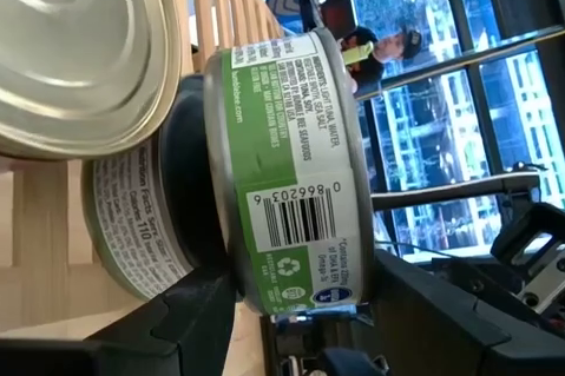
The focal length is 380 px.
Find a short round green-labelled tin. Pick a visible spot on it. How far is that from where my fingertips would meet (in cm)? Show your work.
Where the fingertips would meet: pixel (291, 264), depth ~ 11.0 cm
Short round green-labelled tin: pixel (281, 176), depth ~ 8.7 cm
Ahead = object depth - fingertip depth = 8.7 - 11.0 = -2.3 cm
Right of the fingertips ~ -0.4 cm
Down from the fingertips ~ -2.4 cm
Distance = sqrt(ahead**2 + right**2 + down**2) = sqrt((-2.3)**2 + (-0.4)**2 + (-2.4)**2) = 3.3 cm
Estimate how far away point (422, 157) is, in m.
2.74
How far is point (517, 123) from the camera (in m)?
2.44
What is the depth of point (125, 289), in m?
0.13
